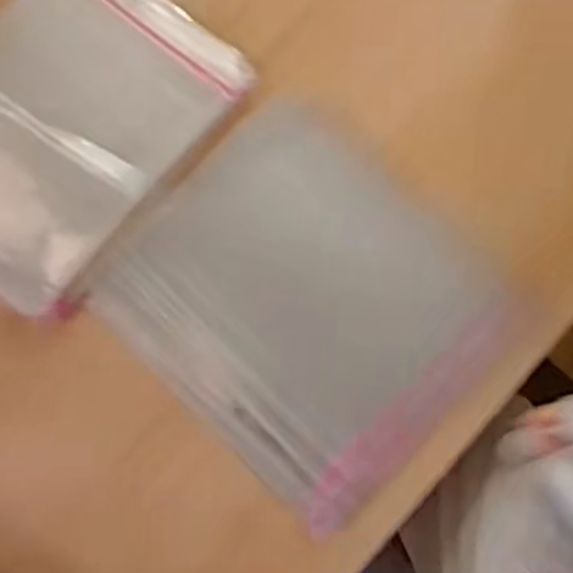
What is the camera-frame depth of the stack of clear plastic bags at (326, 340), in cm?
58.5
